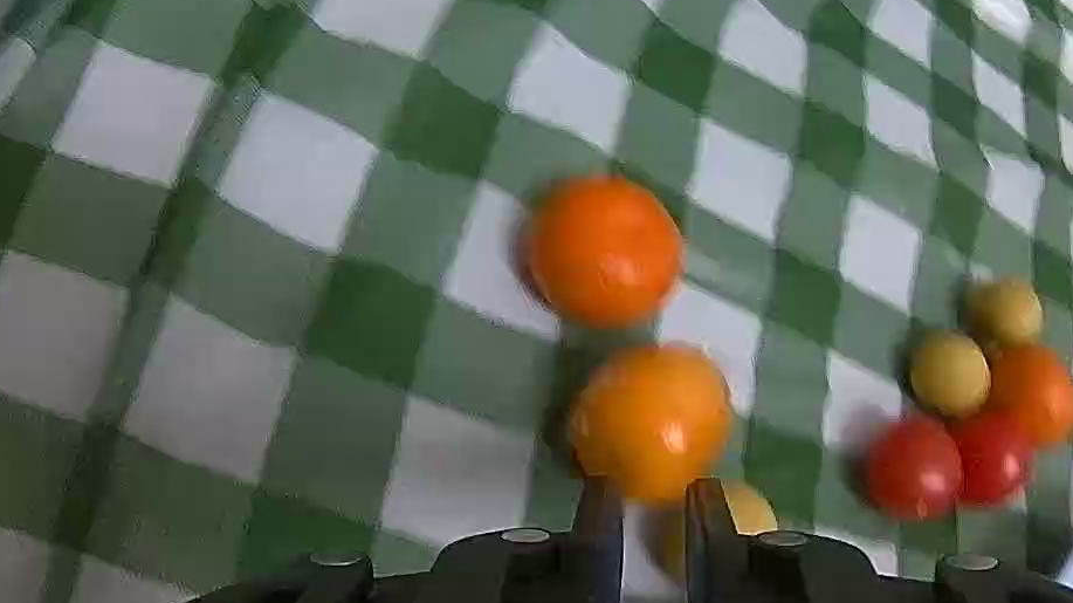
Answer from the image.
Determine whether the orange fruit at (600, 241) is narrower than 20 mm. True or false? false
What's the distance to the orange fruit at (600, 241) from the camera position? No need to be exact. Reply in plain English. About 212 mm from the camera.
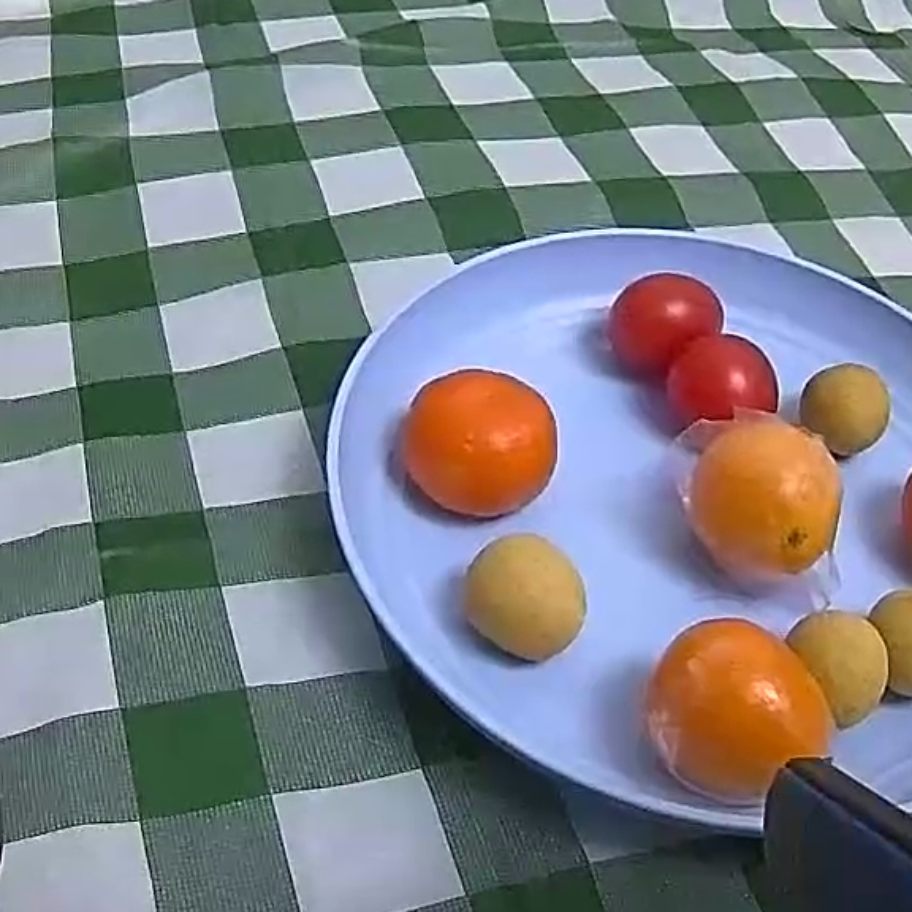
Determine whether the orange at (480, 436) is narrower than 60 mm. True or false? true
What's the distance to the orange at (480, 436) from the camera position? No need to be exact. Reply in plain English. About 286 mm from the camera.
